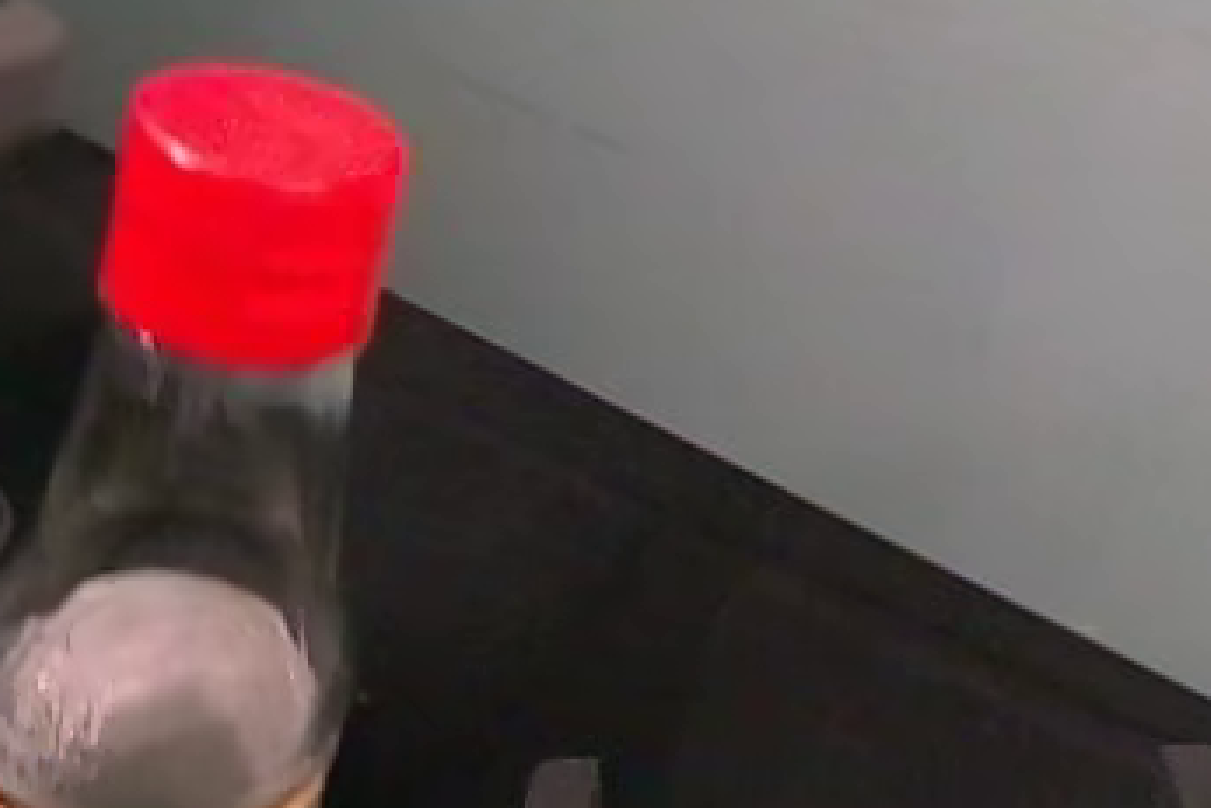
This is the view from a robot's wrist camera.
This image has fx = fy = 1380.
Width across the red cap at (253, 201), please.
about 27 mm
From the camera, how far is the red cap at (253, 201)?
about 135 mm
